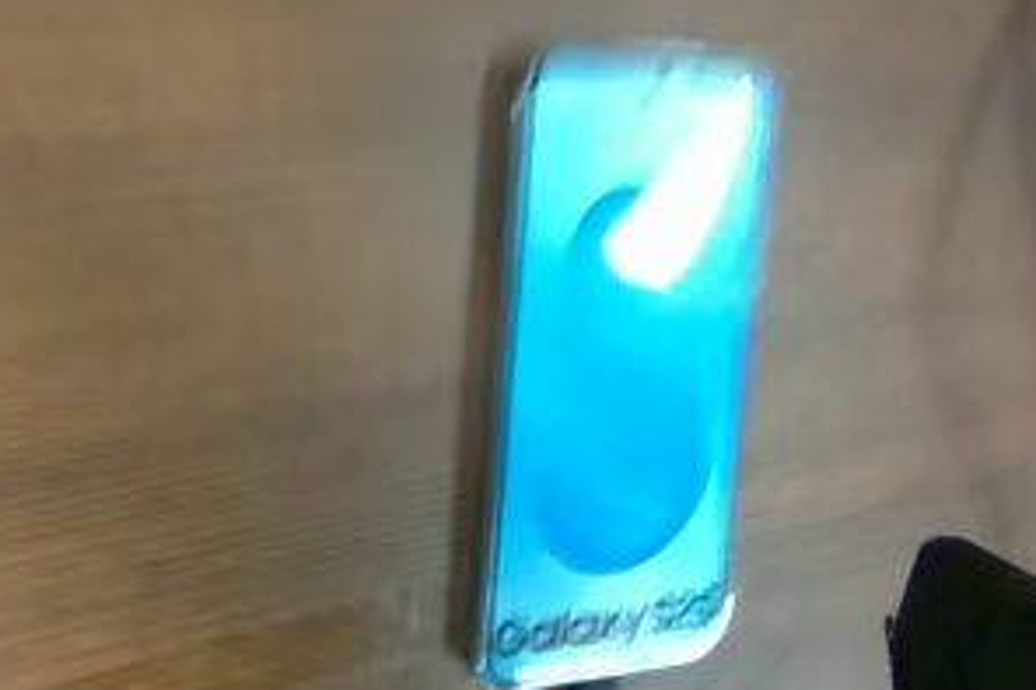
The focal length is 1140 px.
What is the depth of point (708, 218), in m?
0.27
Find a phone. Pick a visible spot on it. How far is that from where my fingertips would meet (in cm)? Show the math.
Where the fingertips would meet: at (344, 601), depth ≈ 9.5 cm
Phone: at (638, 120), depth ≈ 26.3 cm
Ahead = object depth - fingertip depth = 26.3 - 9.5 = 16.8 cm
Right of the fingertips ≈ 6.6 cm
Down from the fingertips ≈ -5.2 cm
Straight-line distance = sqrt(ahead^2 + right^2 + down^2) = sqrt(16.8^2 + 6.6^2 + (-5.2)^2) = 18.8 cm
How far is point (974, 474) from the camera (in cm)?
33.6
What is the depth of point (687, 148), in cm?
26.9
